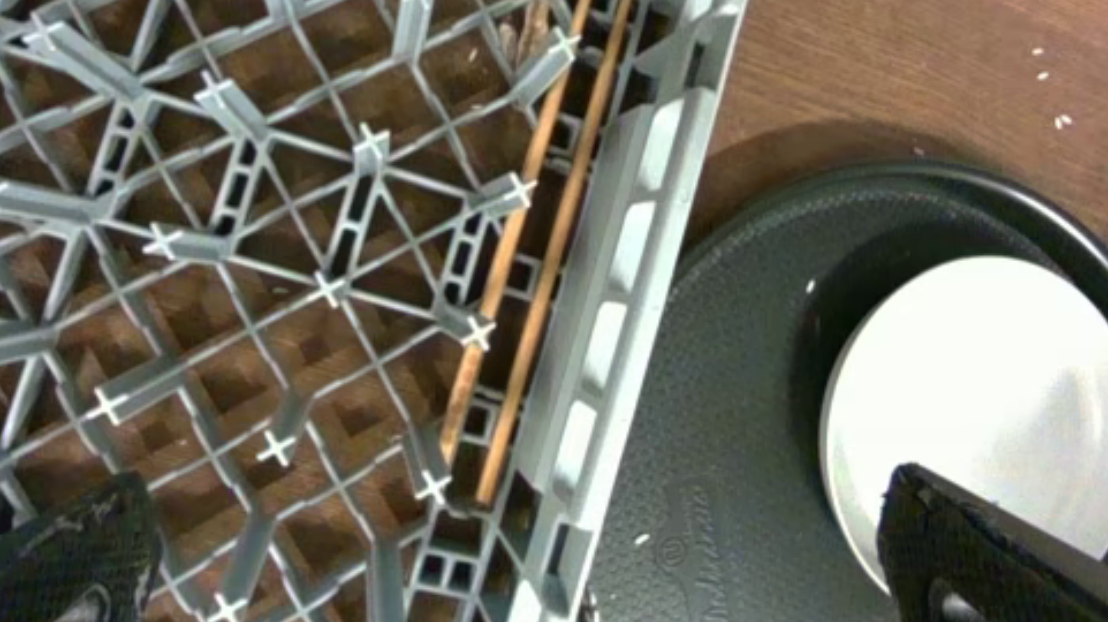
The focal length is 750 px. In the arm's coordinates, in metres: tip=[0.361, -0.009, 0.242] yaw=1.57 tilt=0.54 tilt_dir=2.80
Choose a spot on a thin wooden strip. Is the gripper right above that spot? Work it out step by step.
Thin wooden strip: at (572, 199)
Spot straight below the gripper: (412, 350)
Gap right in the picture ≈ 0.069 m
Gap up in the picture ≈ 0.069 m
Picture right, in the arm's axes = (cos(yaw), sin(yaw)) = (cos(1.57), sin(1.57)) = (0.001, 1.000)
Picture up, in the arm's axes = (-sin(yaw), cos(yaw)) = (-1.000, 0.001)
Move = gap right × picture right + gap up × picture up = 0.069 × (0.001, 1.000) + 0.069 × (-1.000, 0.001) = (-0.069, 0.069) m
New position = tip + move = (0.361, -0.009) + (-0.069, 0.069) = (0.292, 0.060) m
Distance to move = √((-0.069)² + 0.069²) = 0.098 m
Lined up (within 0.02 m)? 0.098 ≥ 0.02, so no
